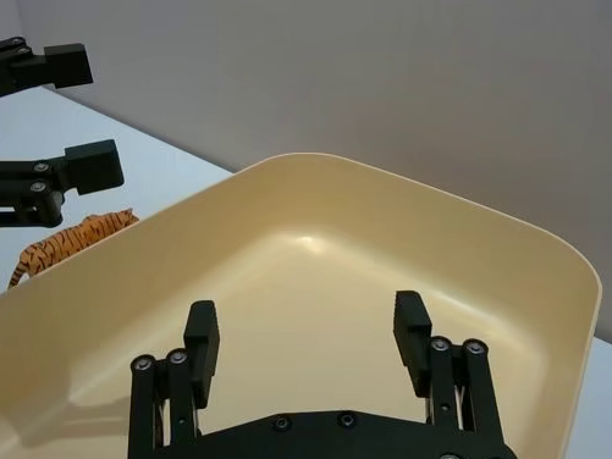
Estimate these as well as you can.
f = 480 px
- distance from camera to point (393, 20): 34.9 centimeters
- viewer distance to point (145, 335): 32.9 centimeters
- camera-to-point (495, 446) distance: 10.9 centimeters
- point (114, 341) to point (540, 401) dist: 26.9 centimeters
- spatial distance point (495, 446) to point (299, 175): 30.0 centimeters
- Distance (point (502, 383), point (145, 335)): 23.9 centimeters
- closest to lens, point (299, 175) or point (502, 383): point (502, 383)
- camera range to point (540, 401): 29.1 centimeters
